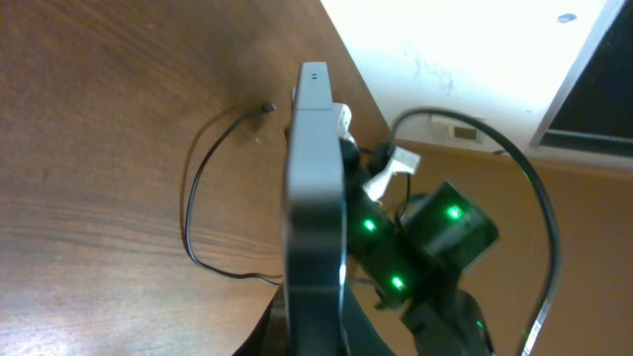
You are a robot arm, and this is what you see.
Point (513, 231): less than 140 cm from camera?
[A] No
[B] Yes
B
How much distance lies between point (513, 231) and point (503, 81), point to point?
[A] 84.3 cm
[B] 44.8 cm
B
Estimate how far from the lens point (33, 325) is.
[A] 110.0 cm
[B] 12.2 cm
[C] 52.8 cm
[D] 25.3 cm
D
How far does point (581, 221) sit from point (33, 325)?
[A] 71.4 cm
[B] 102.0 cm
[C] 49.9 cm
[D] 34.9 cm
B
